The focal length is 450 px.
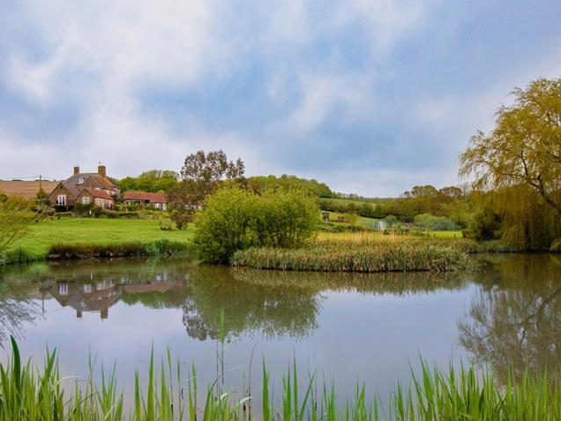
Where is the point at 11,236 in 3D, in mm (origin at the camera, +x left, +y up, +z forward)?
(10095, -971, 16482)

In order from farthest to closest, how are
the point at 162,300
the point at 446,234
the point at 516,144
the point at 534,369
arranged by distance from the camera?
the point at 446,234 > the point at 516,144 > the point at 162,300 > the point at 534,369

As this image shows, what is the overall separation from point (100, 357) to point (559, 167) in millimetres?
22124

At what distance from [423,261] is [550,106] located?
1212 cm

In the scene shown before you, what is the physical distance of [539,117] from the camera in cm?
2200

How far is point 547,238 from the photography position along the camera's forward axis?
22.9 m

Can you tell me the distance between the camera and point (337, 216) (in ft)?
165

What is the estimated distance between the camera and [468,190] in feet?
80.4

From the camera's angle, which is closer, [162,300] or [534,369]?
[534,369]

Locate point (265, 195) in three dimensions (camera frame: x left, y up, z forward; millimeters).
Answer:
(608, 563, 18047)

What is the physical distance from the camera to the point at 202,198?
132 ft

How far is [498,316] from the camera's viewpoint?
785 centimetres

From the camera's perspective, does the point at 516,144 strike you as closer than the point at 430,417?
No

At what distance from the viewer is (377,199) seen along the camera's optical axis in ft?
210

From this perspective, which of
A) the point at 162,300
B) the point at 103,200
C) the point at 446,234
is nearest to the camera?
the point at 162,300

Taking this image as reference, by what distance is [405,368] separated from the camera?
471 cm

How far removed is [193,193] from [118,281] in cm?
2830

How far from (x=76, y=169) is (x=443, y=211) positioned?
5795 cm

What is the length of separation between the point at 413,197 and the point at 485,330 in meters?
45.1

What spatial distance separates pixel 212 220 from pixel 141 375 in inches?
486

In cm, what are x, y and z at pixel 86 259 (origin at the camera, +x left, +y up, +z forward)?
(845, -217, 1922)

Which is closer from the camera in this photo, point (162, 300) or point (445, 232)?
point (162, 300)

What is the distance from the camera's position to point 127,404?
371 centimetres
